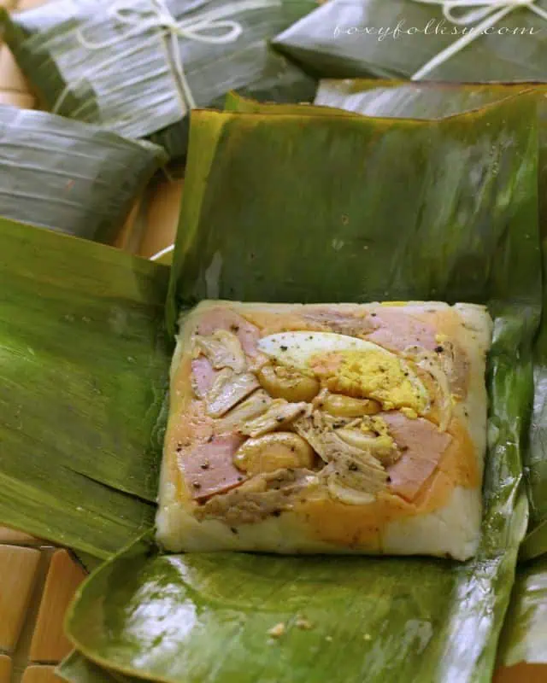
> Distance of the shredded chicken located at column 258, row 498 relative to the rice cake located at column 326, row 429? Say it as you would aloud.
three centimetres
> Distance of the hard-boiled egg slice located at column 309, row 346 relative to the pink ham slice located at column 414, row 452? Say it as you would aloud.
six centimetres
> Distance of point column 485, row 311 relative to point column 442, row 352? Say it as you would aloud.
three centimetres
